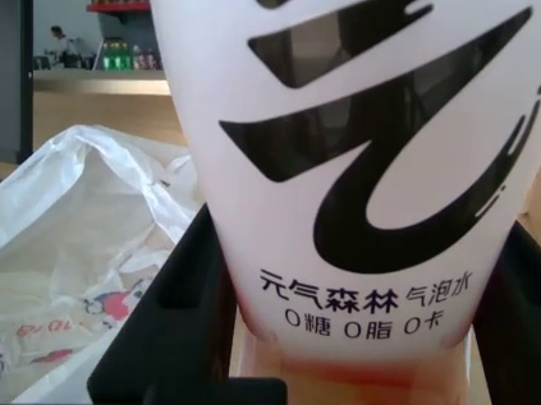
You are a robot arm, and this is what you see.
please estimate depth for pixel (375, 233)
~2.5 in.
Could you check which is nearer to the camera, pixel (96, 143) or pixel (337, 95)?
Pixel (337, 95).
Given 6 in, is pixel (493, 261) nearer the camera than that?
Yep.
